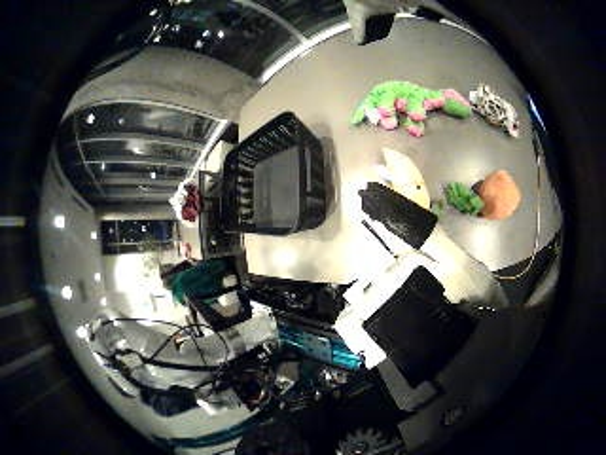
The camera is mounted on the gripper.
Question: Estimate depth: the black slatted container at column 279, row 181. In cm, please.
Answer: Looks like 49.0 centimeters.

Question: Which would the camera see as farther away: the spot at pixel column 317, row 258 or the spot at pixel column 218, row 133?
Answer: The spot at pixel column 218, row 133 is more distant.

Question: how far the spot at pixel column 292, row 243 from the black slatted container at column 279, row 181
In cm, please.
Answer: Estimated: 22.4 centimeters.

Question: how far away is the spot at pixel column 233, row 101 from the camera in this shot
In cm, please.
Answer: It's 107.6 centimeters away.

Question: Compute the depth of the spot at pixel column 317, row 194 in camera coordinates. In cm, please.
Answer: I'd say 33.7 centimeters.

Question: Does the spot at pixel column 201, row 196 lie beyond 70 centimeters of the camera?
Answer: Yes.

